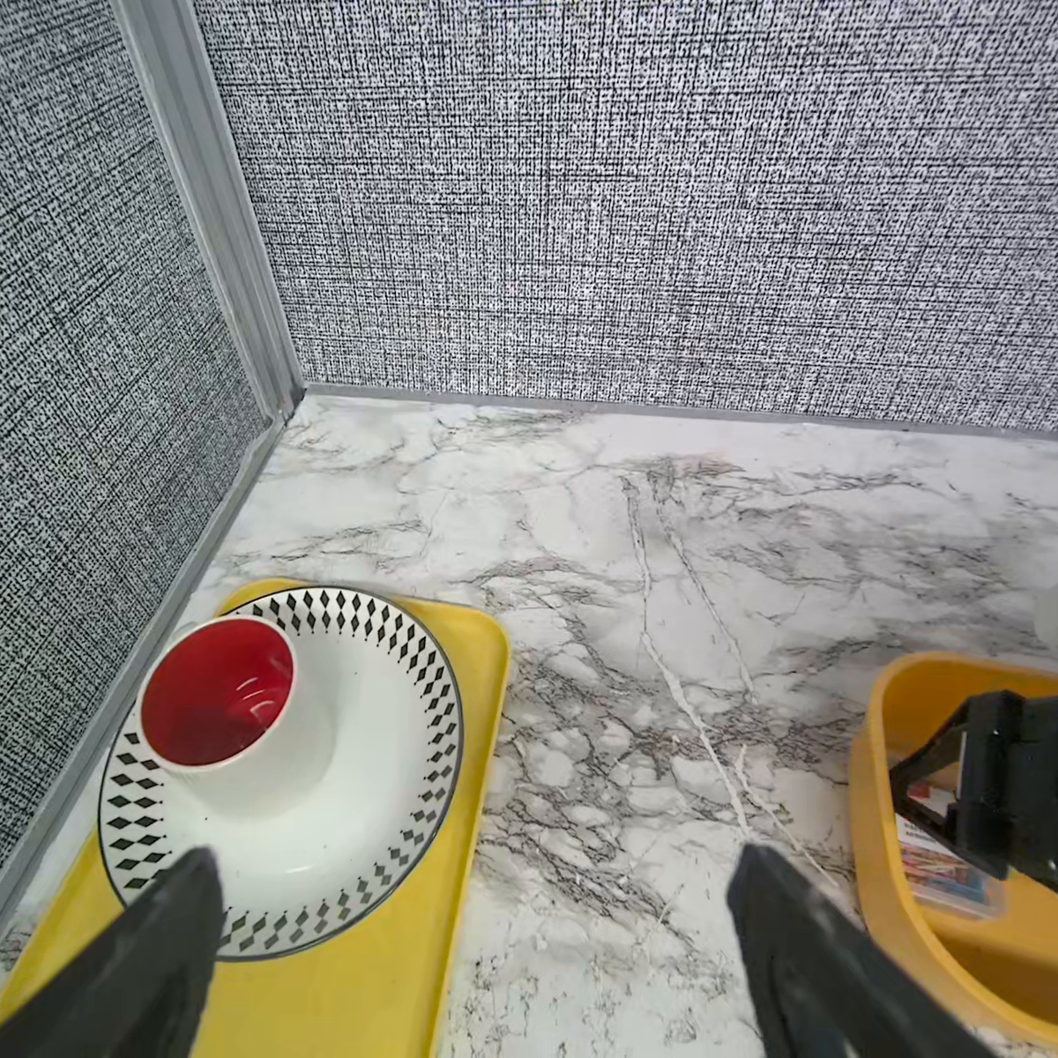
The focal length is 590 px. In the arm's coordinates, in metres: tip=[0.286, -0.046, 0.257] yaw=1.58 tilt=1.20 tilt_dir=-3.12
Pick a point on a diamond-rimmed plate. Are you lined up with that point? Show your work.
Diamond-rimmed plate: pixel (382, 733)
Where the gripper would land, going straight down: (484, 1029)
Gap right in the picture ≈ -0.060 m
Gap up in the picture ≈ 0.134 m
Picture right, in the arm's axes = (cos(yaw), sin(yaw)) = (cos(1.58), sin(1.58)) = (-0.009, 1.000)
Picture up, in the arm's axes = (-sin(yaw), cos(yaw)) = (-1.000, -0.009)
Move = gap right × picture right + gap up × picture up = -0.060 × (-0.009, 1.000) + 0.134 × (-1.000, -0.009) = (-0.133, -0.061) m
Goal = tip + move = (0.286, -0.046) + (-0.133, -0.061) = (0.153, -0.107) m
Distance to move = √((-0.133)² + (-0.061)²) = 0.146 m
Lined up (within 0.02 m)? 0.146 ≥ 0.02, so no
